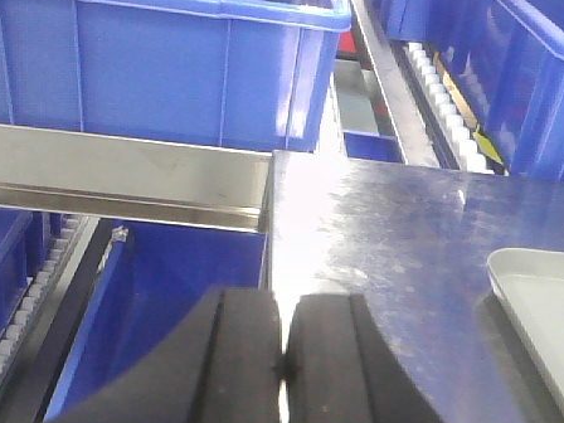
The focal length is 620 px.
Is the point at x=141, y=244 at less than 100 in from the camera? Reply YES or NO.
YES.

I need the actual distance from the shelf near x=77, y=170 to the point at x=141, y=244, not the on-screen one. (Unit: inches) Digits only.
24.1

Please tell me the depth of the shelf near x=77, y=170 as seen from the camera. (Unit: inches) Digits only.
24.1

Say the depth of the point at x=297, y=170. (Unit: inches) Digits only.
22.6

Find the distance between the point at x=88, y=402 and the camera. (Unit: inches) Digits only.
3.2

